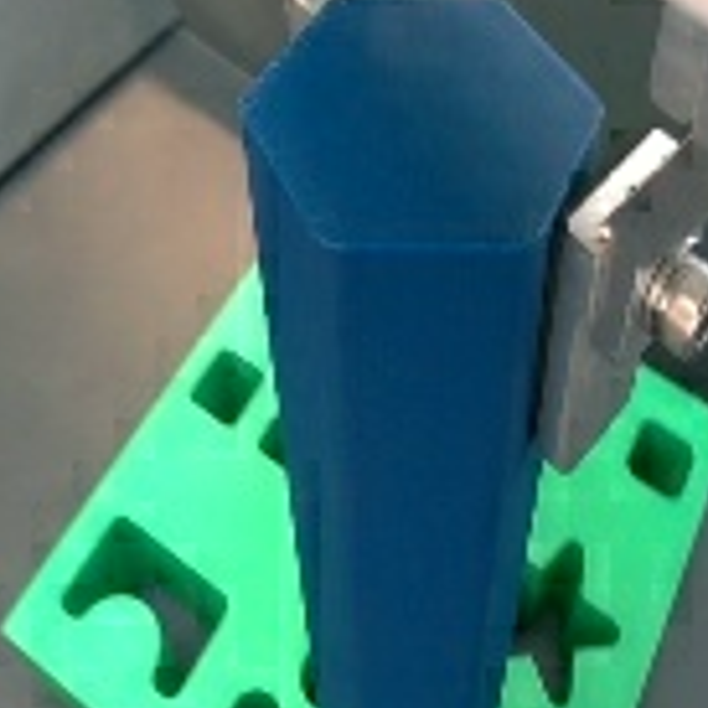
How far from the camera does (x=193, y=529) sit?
346mm

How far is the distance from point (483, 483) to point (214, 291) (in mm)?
363

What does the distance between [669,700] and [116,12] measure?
1.506 ft

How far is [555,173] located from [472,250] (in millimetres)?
15

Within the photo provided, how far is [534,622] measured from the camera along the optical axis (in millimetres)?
364

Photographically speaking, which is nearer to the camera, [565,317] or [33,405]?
[565,317]

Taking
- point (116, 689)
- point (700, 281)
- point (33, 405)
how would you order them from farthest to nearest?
point (33, 405) → point (116, 689) → point (700, 281)

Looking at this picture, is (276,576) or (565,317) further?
(276,576)

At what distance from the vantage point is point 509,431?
11.8cm

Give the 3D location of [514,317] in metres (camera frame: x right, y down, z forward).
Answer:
(0.021, -0.003, 0.105)

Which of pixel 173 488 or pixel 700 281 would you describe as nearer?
pixel 700 281

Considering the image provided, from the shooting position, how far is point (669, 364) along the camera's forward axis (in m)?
0.426

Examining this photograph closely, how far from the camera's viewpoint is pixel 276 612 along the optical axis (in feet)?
1.070

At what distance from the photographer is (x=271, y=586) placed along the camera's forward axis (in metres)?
0.331

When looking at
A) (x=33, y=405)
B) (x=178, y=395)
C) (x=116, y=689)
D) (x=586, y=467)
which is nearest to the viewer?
(x=116, y=689)

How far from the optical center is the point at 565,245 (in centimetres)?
10.5

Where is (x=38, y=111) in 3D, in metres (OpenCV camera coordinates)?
(-0.192, -0.110, 0.525)

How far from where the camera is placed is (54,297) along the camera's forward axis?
1.553ft

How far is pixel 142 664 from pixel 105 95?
1.066ft

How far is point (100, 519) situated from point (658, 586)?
237 mm

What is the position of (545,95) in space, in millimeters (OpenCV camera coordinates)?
(26, -27, 112)

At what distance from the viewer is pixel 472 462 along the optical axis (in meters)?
0.121

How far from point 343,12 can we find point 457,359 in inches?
1.72
